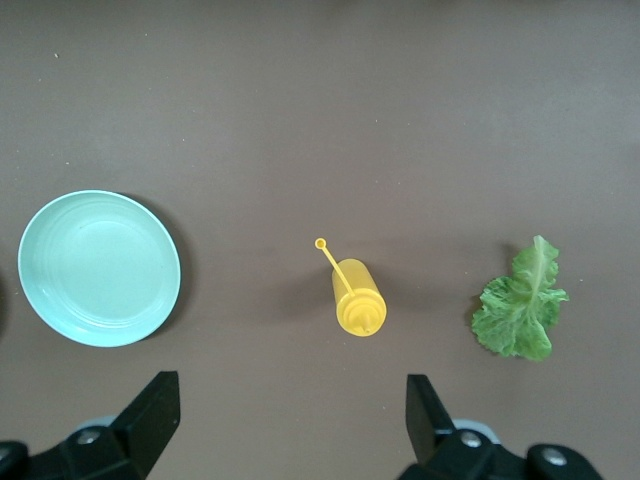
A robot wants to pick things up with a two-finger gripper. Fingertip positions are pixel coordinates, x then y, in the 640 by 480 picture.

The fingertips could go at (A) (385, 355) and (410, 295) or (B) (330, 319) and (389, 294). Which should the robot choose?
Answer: B

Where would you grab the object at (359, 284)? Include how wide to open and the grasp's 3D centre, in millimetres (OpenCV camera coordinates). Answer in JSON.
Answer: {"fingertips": [[320, 283], [392, 330]], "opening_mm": 87, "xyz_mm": [34, 65, 382]}

